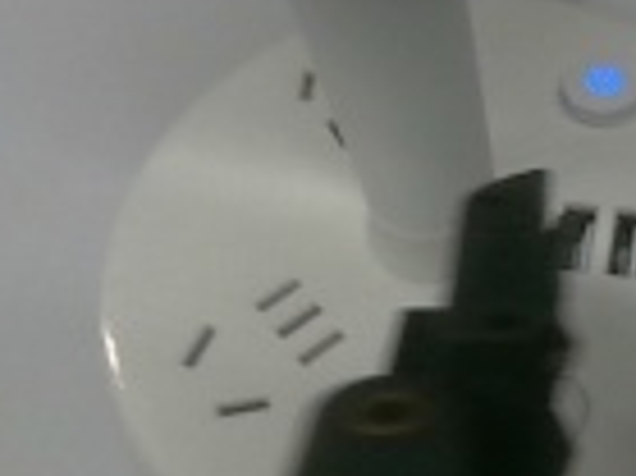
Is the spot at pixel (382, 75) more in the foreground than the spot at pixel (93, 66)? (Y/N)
Y.
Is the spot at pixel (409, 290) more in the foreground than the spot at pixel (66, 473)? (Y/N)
Y.
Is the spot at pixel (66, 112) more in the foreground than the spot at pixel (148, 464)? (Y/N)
N.
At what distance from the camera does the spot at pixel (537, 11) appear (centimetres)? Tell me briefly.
About 19.0 centimeters.
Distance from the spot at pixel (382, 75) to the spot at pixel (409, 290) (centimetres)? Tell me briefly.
About 4.4 centimeters apart.
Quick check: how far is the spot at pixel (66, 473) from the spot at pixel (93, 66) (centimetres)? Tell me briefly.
Roughly 10.3 centimeters in a straight line.
